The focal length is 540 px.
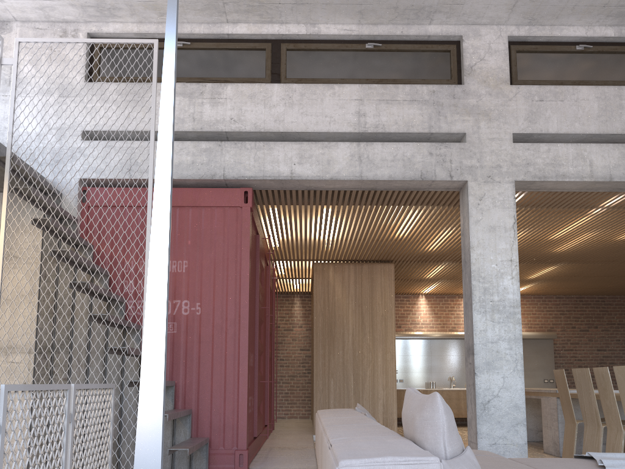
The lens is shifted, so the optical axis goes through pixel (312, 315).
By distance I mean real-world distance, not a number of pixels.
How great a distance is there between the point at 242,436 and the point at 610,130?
210 inches

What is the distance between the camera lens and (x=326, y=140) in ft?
20.5

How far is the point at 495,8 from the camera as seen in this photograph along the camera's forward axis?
19.4 ft

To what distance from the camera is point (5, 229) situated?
4829 mm

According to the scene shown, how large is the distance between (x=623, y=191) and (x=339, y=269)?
4.76 m

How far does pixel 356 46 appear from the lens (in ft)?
20.4

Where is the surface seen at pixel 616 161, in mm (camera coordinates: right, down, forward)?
(3411, -1725, 6013)

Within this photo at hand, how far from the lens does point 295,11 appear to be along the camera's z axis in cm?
597

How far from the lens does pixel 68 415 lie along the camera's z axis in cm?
372

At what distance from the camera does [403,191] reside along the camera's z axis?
632cm

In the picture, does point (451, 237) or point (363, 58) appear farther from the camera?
point (451, 237)

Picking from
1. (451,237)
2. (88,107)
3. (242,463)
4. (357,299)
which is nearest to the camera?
(242,463)

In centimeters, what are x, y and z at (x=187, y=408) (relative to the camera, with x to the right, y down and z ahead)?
(-134, 100, 574)

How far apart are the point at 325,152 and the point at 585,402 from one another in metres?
4.17

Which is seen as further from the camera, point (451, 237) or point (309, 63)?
point (451, 237)

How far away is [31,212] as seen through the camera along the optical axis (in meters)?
5.86

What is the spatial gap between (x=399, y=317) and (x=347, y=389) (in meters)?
4.66

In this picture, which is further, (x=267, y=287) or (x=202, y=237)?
(x=267, y=287)

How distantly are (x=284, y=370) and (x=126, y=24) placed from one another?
888 cm

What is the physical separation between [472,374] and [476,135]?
2.68 metres

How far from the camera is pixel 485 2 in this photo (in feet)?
19.1

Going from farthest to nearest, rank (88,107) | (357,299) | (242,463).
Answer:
1. (357,299)
2. (88,107)
3. (242,463)

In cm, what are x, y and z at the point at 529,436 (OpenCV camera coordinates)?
(376, 210, 928)
